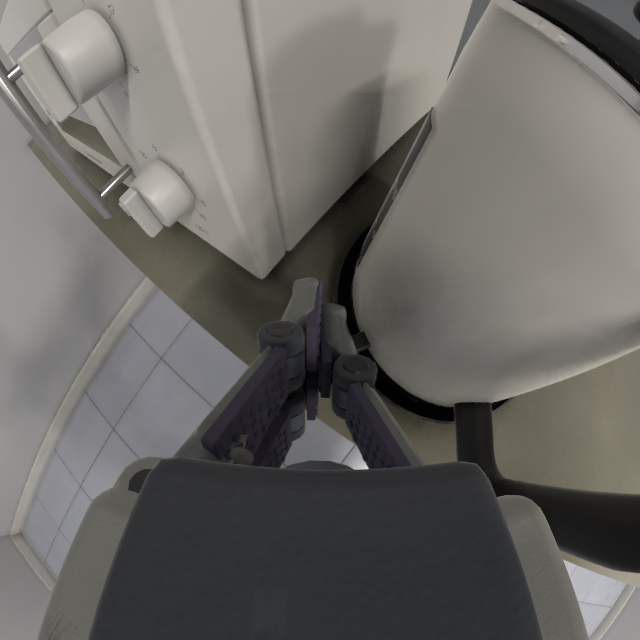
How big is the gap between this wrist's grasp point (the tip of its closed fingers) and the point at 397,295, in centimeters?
4.0

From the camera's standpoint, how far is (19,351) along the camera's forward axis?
606 mm

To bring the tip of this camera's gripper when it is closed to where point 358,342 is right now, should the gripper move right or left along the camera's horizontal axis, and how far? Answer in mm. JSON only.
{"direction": "right", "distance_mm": 24}

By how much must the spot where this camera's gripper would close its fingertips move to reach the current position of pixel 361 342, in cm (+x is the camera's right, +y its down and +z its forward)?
(2.6, 0.7, 4.5)

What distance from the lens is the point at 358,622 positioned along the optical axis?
1.0 cm

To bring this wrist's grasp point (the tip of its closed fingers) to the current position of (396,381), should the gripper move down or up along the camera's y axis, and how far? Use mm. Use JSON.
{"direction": "down", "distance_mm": 32}

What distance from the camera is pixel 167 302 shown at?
1.129 m

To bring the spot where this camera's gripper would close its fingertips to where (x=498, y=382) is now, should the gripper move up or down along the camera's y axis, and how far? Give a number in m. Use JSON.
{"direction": "down", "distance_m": 0.020}

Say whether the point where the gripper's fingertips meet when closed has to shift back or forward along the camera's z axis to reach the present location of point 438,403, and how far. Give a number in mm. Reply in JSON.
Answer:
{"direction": "forward", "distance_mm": 40}

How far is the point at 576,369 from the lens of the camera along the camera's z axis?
7.5 centimetres

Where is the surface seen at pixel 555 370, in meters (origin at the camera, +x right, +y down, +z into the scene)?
(0.085, 0.018, 0.080)

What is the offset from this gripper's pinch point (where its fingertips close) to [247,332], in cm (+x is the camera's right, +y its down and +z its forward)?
(-5.6, 0.3, 8.8)

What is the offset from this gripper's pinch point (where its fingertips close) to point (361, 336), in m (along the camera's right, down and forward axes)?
(0.026, 0.003, 0.047)

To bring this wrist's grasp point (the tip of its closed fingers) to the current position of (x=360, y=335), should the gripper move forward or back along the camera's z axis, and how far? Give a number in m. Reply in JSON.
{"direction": "forward", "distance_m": 0.047}

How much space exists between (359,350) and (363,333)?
0.011m

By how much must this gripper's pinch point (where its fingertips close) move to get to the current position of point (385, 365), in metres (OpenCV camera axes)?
(0.040, 0.021, 0.041)

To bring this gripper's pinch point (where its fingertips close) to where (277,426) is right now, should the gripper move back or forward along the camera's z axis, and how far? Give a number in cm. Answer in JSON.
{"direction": "back", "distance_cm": 4.4}

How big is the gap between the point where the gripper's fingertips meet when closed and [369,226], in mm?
128
